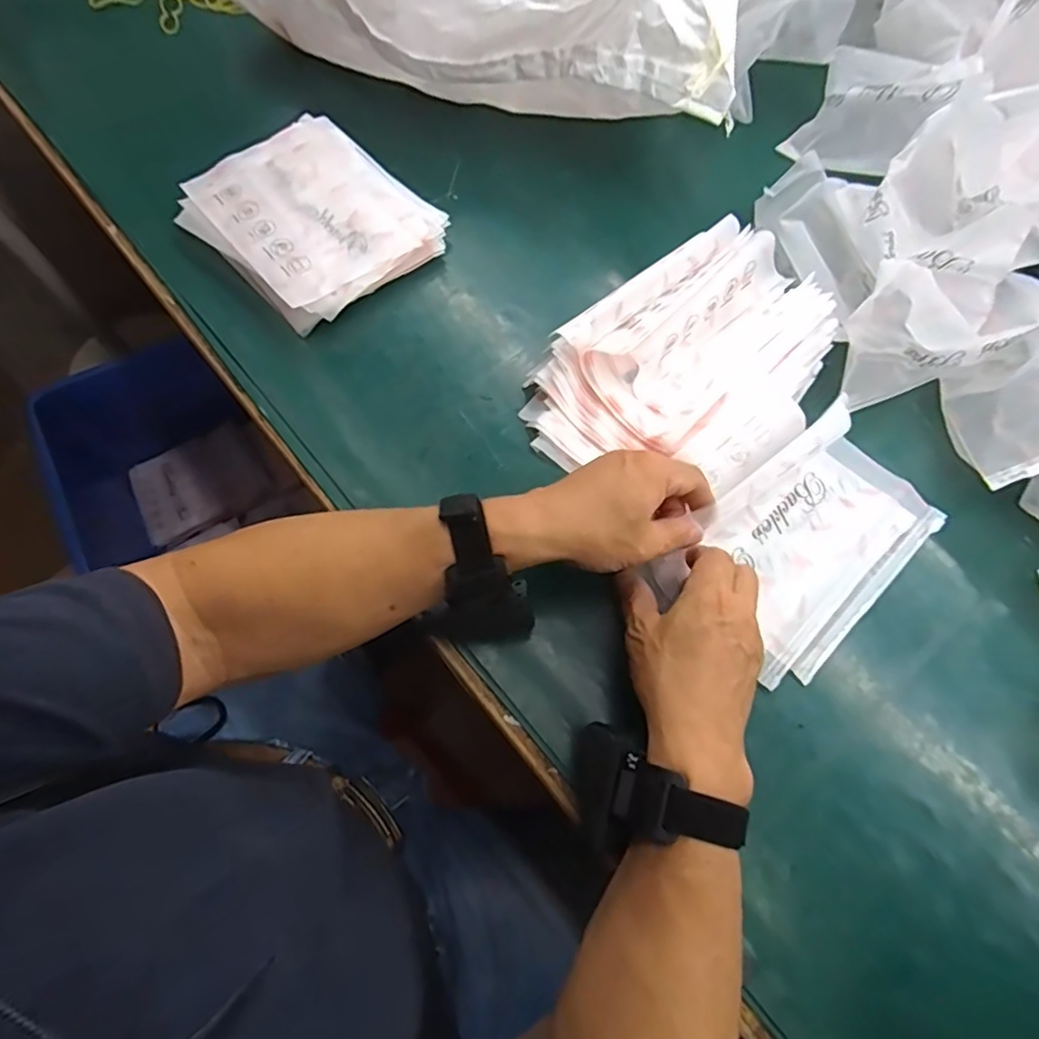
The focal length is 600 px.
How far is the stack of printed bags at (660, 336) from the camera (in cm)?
48.1
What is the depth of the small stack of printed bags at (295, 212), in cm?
54.0
